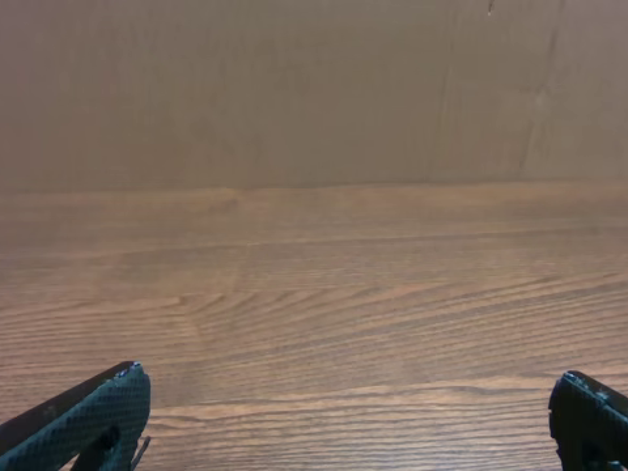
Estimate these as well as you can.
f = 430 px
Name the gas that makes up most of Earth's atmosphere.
Nitrogen
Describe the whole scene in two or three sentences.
A brown wood-grain surface fills the lower part of the view, with a plain, smooth brownish panel behind it. Two dark gripper fingers reach in from the bottom left and bottom right corners. Nothing is resting on the surface between them.
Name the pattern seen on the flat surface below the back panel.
Wood grain
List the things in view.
A brown wood-grain surface, a plain brownish panel behind it, and two dark gripper fingers are in view.
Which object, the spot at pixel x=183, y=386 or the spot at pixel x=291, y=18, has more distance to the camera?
spot at pixel x=291, y=18
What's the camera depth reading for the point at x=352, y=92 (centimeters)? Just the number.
55.4
